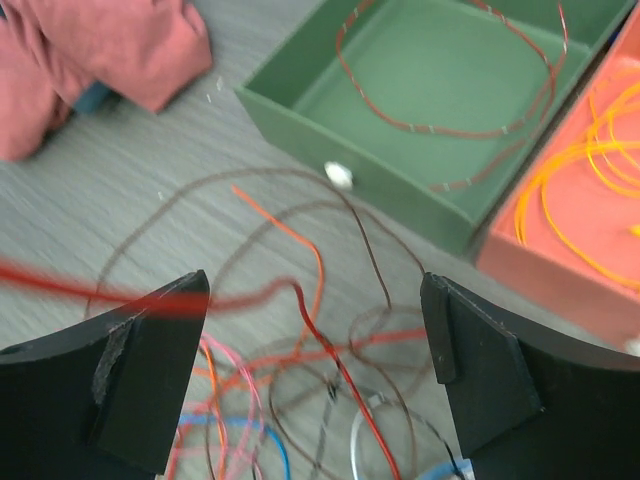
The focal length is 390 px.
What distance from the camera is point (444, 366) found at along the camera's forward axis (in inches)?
5.15

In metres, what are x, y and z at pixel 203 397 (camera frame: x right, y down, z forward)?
(-0.079, 0.106, 0.261)

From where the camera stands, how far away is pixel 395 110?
1.010ft

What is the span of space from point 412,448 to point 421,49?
11.70 inches

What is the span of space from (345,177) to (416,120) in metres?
0.091

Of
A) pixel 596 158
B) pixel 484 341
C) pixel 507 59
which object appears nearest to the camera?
pixel 484 341

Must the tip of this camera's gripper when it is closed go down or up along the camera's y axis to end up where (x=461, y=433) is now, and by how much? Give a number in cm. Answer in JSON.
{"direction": "down", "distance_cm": 3.9}

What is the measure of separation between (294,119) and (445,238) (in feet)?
0.391

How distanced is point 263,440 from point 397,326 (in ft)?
0.362

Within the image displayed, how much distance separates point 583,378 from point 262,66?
0.887 ft

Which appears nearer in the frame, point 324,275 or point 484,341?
point 484,341

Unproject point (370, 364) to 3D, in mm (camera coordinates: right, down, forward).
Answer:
(31, 79, 246)

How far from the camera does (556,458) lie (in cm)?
7.1

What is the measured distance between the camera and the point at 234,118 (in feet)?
1.121

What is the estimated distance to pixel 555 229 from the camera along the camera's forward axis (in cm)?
24.6

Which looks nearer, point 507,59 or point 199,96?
point 507,59

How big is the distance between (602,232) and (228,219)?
25.7cm

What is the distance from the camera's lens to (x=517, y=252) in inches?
7.75

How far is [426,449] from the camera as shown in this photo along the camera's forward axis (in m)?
0.224

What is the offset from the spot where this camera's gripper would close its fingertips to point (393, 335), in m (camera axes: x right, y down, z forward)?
(0.049, 0.043, 0.100)

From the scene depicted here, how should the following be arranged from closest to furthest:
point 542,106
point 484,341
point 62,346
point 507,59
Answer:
point 62,346, point 484,341, point 542,106, point 507,59

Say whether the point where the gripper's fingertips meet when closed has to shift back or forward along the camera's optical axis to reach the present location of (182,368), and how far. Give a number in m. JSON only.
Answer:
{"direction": "back", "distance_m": 0.024}

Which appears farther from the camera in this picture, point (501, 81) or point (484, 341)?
point (501, 81)

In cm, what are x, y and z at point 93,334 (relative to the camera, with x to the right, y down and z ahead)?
(-5.1, 2.1, 8.7)

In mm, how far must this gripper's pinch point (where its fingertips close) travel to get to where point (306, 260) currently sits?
132

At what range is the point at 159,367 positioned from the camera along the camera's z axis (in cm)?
10.8

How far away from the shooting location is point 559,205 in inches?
9.93
